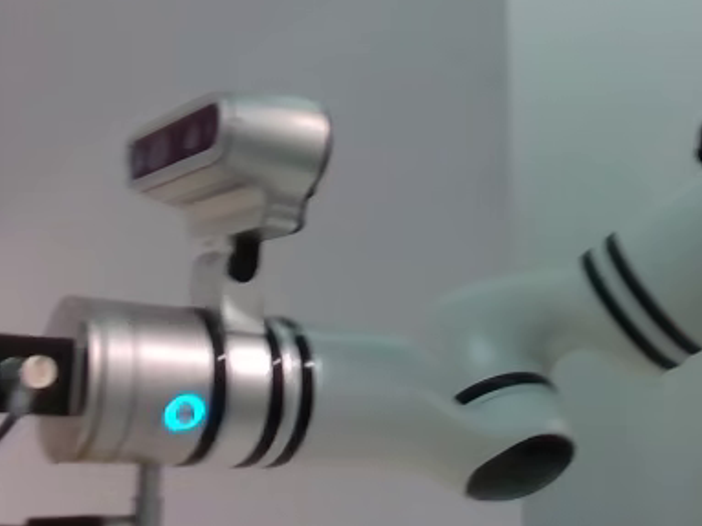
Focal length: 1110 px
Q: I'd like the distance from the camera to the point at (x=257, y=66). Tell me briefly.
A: Depth: 82.4 centimetres.
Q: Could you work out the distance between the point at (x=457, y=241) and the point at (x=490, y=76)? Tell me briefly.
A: Around 12.2 centimetres.
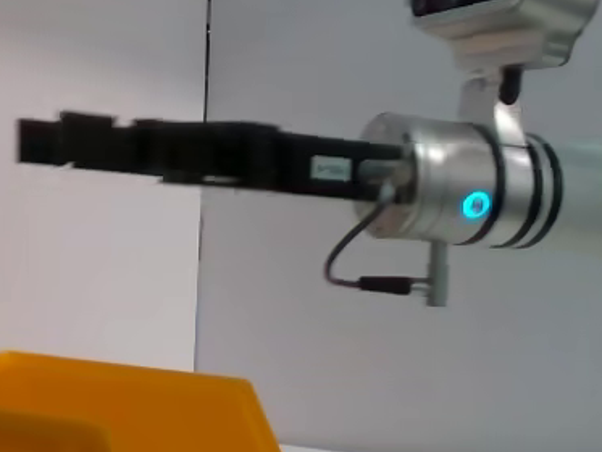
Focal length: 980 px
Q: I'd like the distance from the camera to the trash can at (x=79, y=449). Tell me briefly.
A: Depth: 45.3 centimetres.
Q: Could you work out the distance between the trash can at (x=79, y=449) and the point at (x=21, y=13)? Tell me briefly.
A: Around 35.5 centimetres.
